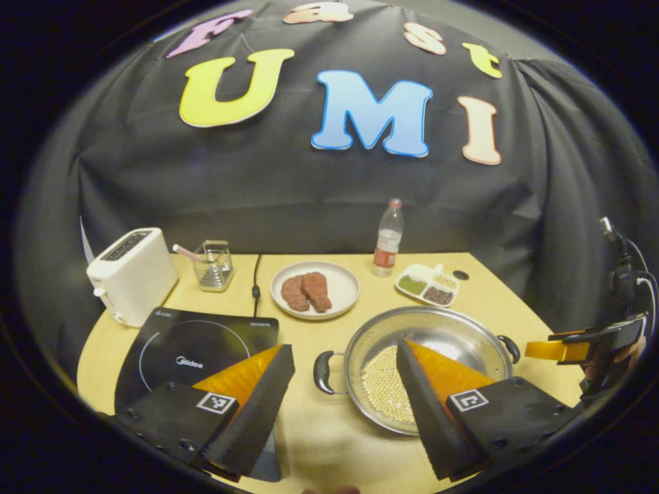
Would pixel (327, 208) be more than 10 inches from the camera in this shot? Yes or no? Yes.
Which one's further back, pixel (261, 210) or pixel (281, 352)? Pixel (261, 210).
In this picture, how far from the camera is pixel (340, 154) (inches)? ~23 inches.
Is pixel (421, 283) less than 54 inches from the camera? Yes or no? Yes.
please estimate depth for pixel (261, 162)
Measure in inches. ~22 inches.
Could you tell me how far apart pixel (421, 283) and pixel (281, 352) really are (inches)? ~20 inches.
How much distance separates the camera from pixel (453, 243) (inches)? ~29 inches.
